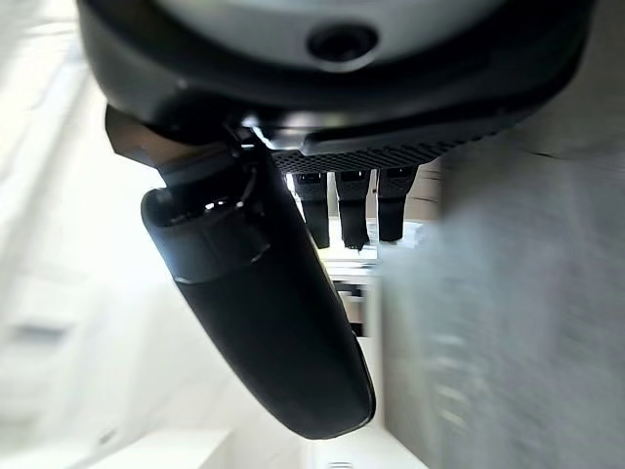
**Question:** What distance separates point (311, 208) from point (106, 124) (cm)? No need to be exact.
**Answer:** 11 cm

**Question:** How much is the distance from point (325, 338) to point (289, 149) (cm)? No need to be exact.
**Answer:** 5 cm

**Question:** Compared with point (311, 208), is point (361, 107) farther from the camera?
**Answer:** no

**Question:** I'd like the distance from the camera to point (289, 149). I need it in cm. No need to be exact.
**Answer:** 8 cm

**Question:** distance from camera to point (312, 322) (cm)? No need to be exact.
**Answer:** 8 cm

